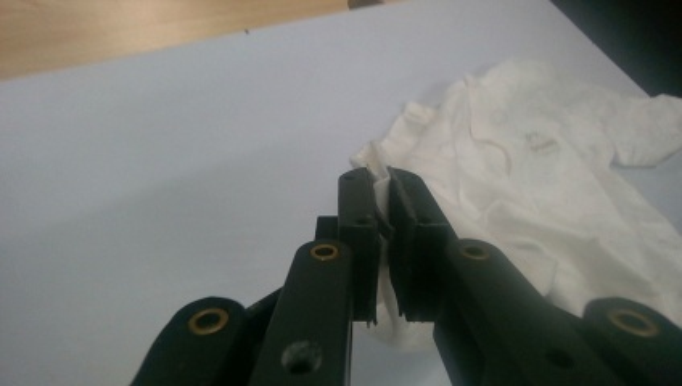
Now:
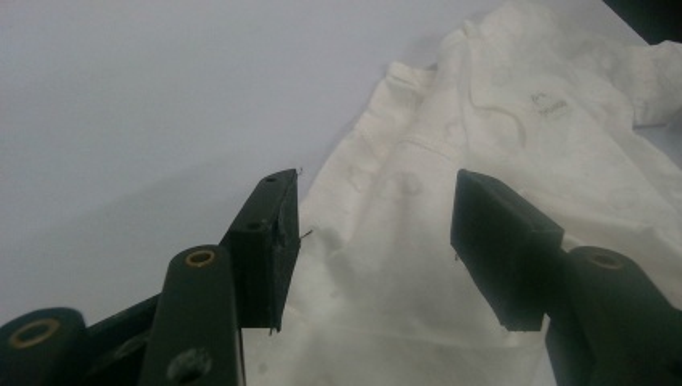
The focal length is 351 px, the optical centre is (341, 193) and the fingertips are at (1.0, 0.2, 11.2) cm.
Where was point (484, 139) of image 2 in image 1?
[478, 165]
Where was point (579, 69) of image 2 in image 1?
[573, 116]
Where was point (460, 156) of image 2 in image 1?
[450, 172]
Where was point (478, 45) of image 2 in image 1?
[477, 93]
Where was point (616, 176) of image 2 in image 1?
[591, 203]
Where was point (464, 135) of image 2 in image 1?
[453, 156]
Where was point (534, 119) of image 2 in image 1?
[523, 153]
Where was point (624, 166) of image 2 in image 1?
[599, 196]
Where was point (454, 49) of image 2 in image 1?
[454, 95]
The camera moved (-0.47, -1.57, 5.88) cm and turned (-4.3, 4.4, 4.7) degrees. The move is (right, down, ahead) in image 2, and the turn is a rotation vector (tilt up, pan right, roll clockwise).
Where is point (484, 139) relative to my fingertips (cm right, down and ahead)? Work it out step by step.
Same point in image 1: (478, 165)
Lens distortion: small
With the camera's turn undone = (478, 165) rotated by (4.3, -4.4, -4.7) degrees = (445, 129)
Parallax in x = 445 - 484 = -39 px
Pixels from centre = 445 - 341 = 104 px
Depth = (focal length × move right - pixels from centre × move ahead) / parallax = (351 × (-0.47) - 104 × 5.88) / (-39) = (-164.97 - 611.52) / (-39) = -776.49 / (-39) = 19.9 cm
Right of the camera = (x - centre x) × depth / focal length = (484 - 341) × 19.9 / 351 = 8.1 cm
Down from the camera = (y - centre y) × depth / focal length = (139 - 193) × 19.9 / 351 = -3.1 cm
From the fingertips = (right, down, depth) - fingertips = (8.1, -3.1, 19.9) - (1.0, 0.2, 11.2) = (7.1, -3.3, 8.7) cm
Between the fingers? no
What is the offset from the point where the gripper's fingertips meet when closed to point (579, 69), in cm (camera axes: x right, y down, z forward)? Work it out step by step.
Same point in image 1: (573, 116)
Lens distortion: small
With the camera's turn undone = (573, 116) rotated by (4.3, -4.4, -4.7) degrees = (533, 75)
Parallax in x = 533 - 579 = -46 px
Pixels from centre = 533 - 341 = 192 px
Depth = (focal length × move right - pixels from centre × move ahead) / parallax = (351 × (-0.47) - 192 × 5.88) / (-46) = (-164.97 - 1128.96) / (-46) = -1293.93 / (-46) = 28.1 cm
Right of the camera ≈ 19.4 cm
Down from the camera ≈ -10.0 cm
From the fingertips = (right, down, depth) - fingertips = (19.4, -10.0, 28.1) - (1.0, 0.2, 11.2) = (18.4, -10.2, 16.9) cm
Between the fingers? no
